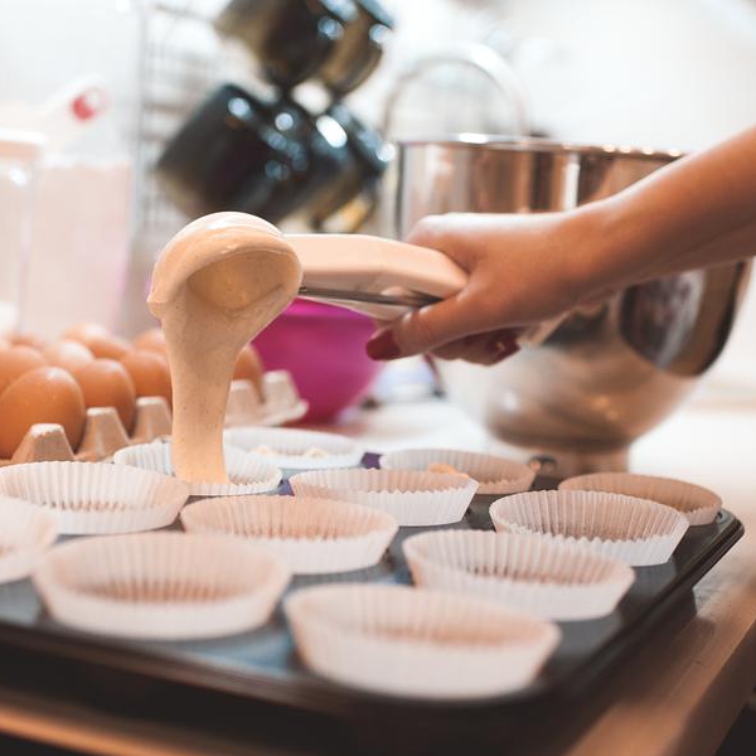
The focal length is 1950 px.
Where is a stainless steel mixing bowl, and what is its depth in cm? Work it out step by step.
Pixel: (592, 343)
Edge pixels: (469, 135), (644, 431)
Size in pixels = sqrt((644 - 469)**2 + (431 - 135)**2) = 344 px
Physical size ~ 19.7 cm
Depth = focal length * physical size / size in pixels = 1950 * 19.7 / 344 = 111.7 cm
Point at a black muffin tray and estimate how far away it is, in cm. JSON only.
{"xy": [272, 662], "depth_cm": 68.5}
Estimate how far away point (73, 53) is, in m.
1.328
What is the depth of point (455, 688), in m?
0.668
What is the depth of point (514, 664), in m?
0.670
